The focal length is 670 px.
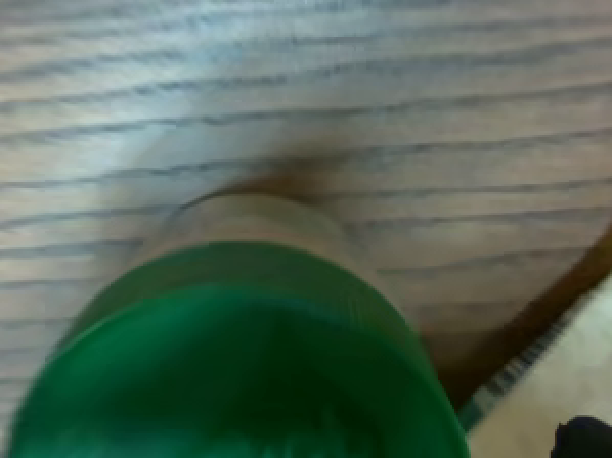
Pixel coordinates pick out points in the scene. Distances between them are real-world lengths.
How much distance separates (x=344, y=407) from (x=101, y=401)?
3.1cm

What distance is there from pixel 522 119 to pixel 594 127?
0.057ft

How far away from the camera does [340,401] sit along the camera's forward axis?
3.34 inches

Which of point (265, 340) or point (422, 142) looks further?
point (422, 142)

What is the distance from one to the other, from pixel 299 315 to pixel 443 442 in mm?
25

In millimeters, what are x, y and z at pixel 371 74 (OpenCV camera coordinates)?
(15, -37, 162)

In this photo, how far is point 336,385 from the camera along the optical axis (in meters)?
0.085

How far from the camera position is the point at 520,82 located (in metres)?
0.164

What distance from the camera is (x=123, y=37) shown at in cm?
15.6

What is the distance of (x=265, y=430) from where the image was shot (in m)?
0.084

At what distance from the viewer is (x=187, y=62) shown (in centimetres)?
15.8

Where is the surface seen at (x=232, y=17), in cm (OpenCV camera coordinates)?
(-1.8, -5.1, 15.7)

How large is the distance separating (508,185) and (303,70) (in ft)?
0.189

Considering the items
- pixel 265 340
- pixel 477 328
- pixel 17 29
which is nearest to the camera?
pixel 265 340

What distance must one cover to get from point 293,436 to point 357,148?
0.093 metres

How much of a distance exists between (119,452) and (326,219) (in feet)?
0.303

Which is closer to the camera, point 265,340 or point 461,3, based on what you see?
point 265,340

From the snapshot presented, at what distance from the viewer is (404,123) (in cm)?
16.4

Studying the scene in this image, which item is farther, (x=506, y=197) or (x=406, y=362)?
(x=506, y=197)

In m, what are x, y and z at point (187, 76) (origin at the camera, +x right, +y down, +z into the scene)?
(-0.029, -0.037, 0.159)

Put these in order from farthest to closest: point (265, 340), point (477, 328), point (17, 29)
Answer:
1. point (477, 328)
2. point (17, 29)
3. point (265, 340)

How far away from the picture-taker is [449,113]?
0.165m

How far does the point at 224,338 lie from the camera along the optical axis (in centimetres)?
8.3
